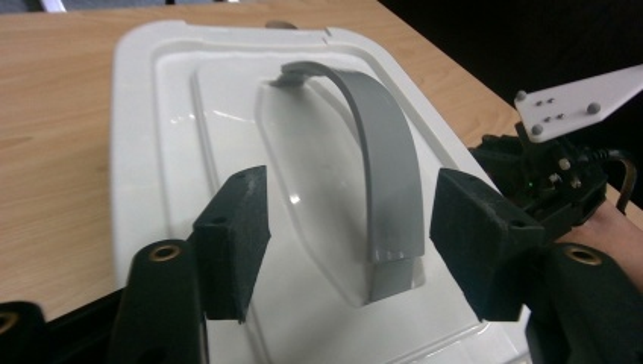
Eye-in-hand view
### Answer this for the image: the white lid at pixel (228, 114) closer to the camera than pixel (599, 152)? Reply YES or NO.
YES.

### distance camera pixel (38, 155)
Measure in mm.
265 mm.

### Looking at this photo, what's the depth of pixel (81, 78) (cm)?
32.8 cm.

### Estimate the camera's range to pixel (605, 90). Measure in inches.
8.5 in.

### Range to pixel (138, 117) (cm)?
13.9 cm.

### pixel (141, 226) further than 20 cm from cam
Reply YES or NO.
NO.

